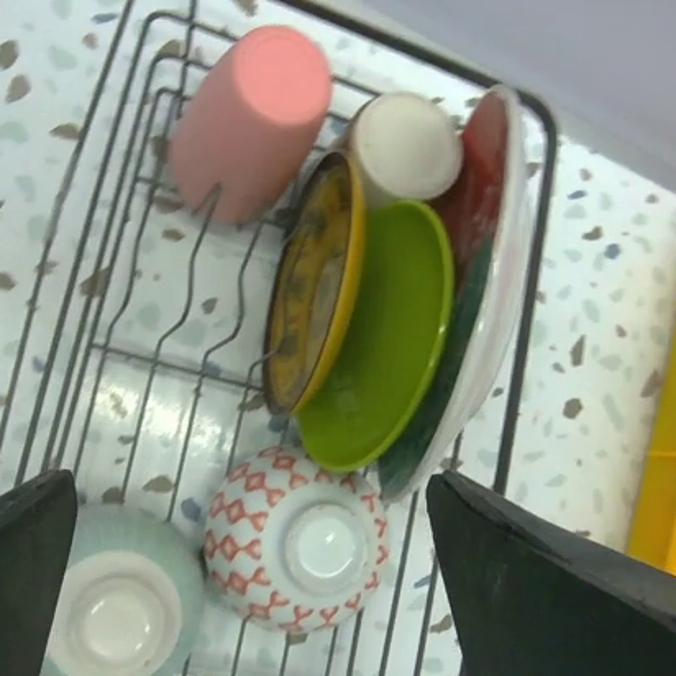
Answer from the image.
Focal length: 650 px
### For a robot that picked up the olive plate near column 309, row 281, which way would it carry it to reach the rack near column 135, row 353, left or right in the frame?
left

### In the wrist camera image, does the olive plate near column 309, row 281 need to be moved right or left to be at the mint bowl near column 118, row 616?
left

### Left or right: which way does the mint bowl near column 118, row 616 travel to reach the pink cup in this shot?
right

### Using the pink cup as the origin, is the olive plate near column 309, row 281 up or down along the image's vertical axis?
down

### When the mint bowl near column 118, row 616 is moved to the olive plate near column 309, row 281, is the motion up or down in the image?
up

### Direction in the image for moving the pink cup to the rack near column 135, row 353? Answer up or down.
down

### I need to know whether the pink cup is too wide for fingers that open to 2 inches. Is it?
yes

